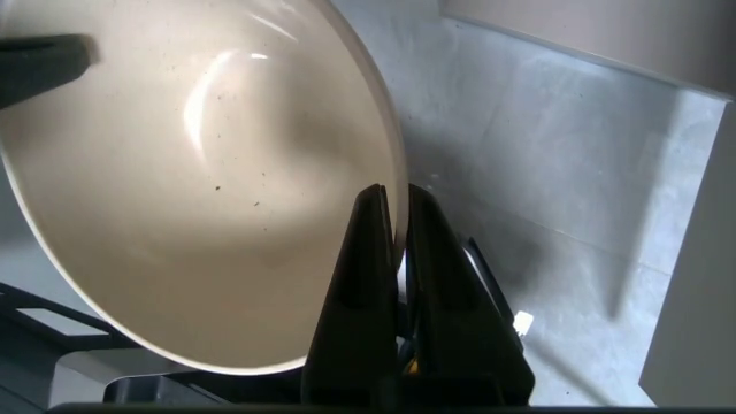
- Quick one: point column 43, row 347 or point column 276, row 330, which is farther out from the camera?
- point column 43, row 347
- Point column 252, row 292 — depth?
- 17.6 cm
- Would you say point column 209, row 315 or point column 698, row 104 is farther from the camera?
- point column 698, row 104
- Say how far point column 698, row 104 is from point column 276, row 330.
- 61.1 cm
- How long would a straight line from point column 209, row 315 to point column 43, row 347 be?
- 45.1 cm
